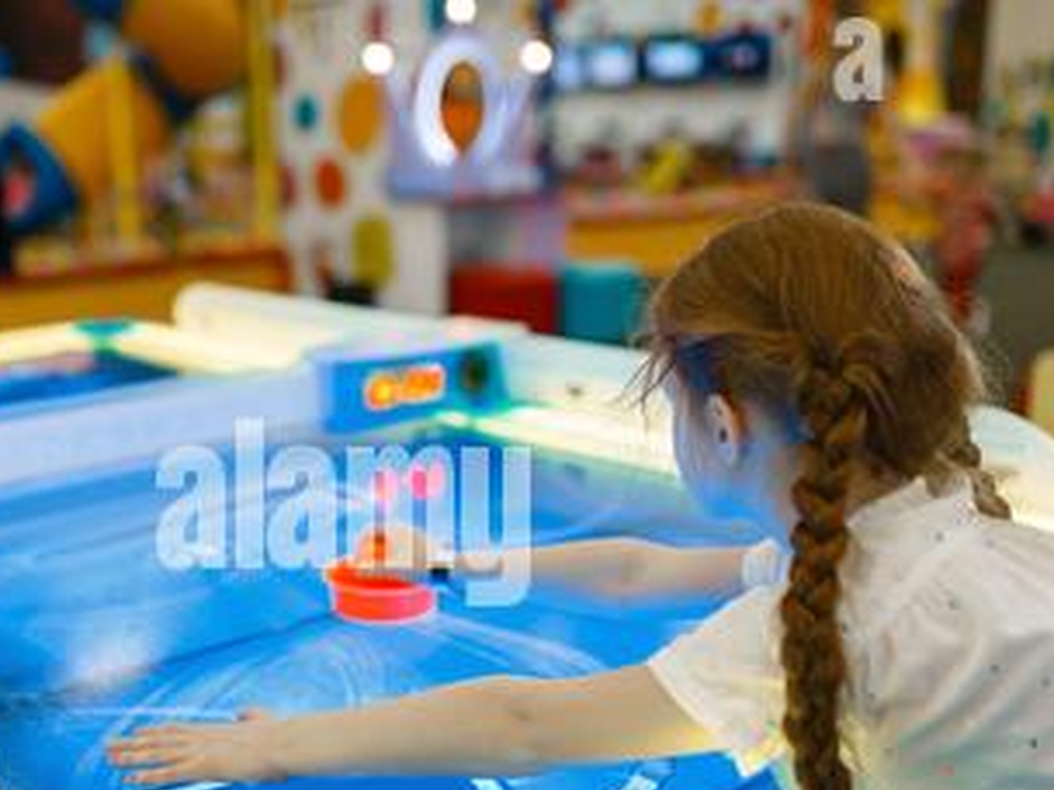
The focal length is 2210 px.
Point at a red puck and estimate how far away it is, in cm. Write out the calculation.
Location: (376, 597)
Edge pixels: (331, 587), (435, 608)
Size in the image = √((435 − 331)² + (608 − 587)²) = 106 px
True size ≈ 9.5 cm
Distance = focal length × true size / size in the image = 2210 × 9.5 / 106 = 198.1 cm
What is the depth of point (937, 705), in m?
1.427
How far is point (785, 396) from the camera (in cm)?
144.5
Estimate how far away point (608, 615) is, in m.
1.964
